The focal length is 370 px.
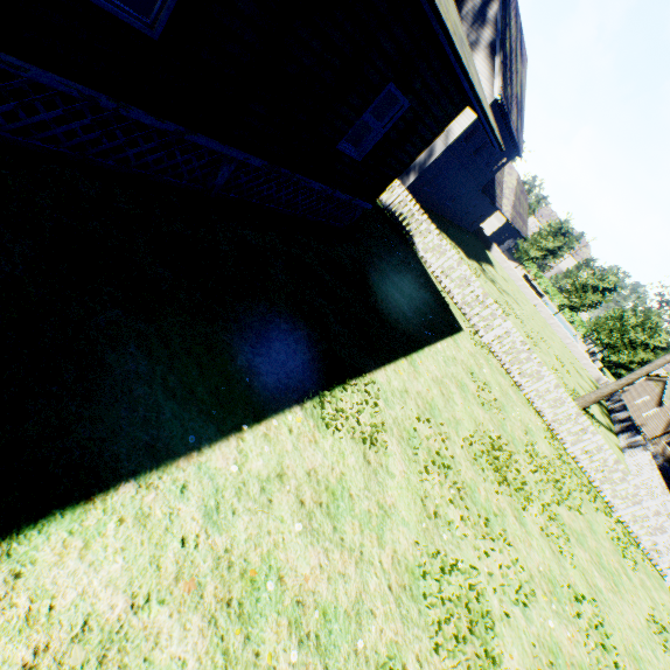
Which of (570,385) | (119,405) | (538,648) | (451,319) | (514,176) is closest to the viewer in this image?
(119,405)

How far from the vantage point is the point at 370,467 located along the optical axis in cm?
566

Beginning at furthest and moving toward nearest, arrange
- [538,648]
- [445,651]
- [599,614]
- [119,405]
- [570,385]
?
[570,385]
[599,614]
[538,648]
[445,651]
[119,405]

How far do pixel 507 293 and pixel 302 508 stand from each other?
2893cm

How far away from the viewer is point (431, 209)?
27.3 metres

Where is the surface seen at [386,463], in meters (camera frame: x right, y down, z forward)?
(0.84, 2.03, 5.97)

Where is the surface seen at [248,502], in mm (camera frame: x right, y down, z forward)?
(-895, 1736, 4014)

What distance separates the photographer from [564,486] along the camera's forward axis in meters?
11.2

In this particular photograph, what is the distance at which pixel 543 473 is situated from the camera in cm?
1057

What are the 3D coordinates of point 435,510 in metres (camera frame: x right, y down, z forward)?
(1.64, 2.81, 6.06)

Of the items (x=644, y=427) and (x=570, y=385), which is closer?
(x=570, y=385)

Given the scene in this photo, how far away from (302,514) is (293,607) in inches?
34.5

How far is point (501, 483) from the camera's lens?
8.36m

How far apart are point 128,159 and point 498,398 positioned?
1143 centimetres

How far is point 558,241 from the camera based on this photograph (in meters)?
37.1

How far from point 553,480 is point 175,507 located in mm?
10900

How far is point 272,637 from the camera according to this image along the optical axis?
3440 millimetres

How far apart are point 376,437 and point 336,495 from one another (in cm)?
143

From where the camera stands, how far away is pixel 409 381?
26.9 ft

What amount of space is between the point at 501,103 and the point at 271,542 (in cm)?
2262

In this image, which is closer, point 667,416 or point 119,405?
point 119,405

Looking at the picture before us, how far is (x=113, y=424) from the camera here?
3565 mm

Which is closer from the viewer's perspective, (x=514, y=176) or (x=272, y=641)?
(x=272, y=641)
